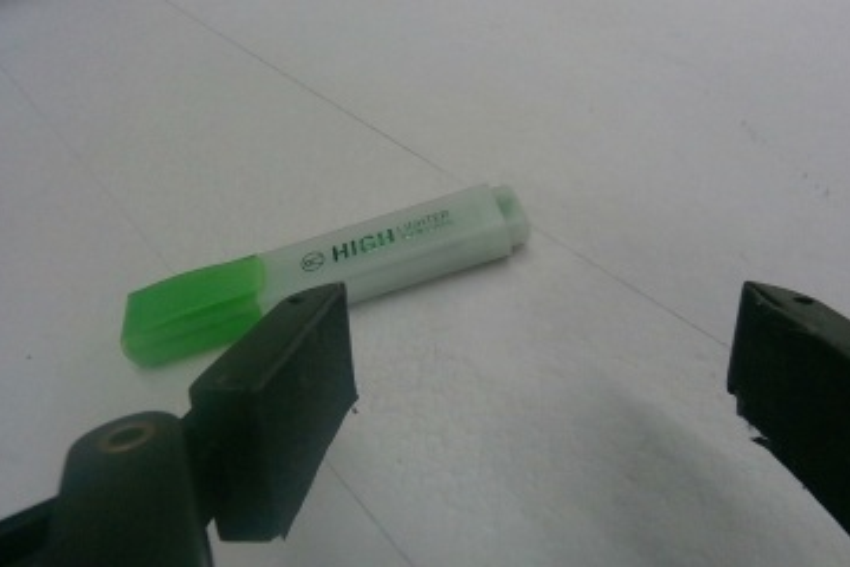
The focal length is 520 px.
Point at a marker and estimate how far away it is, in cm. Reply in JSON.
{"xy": [459, 230], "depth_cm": 15.3}
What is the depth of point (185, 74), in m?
0.252
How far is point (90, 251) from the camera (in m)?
0.184
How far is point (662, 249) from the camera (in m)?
0.160
